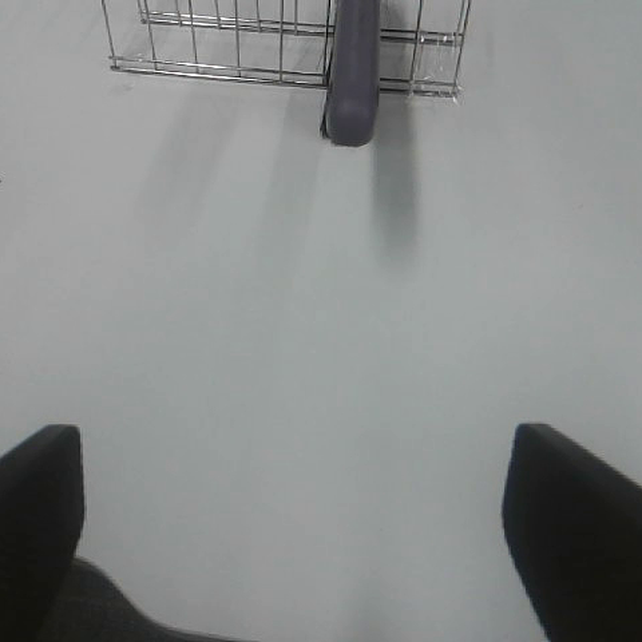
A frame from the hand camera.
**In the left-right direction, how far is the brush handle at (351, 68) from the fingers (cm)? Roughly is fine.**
right 4 centimeters

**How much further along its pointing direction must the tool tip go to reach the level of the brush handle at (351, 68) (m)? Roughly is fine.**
0.29 meters

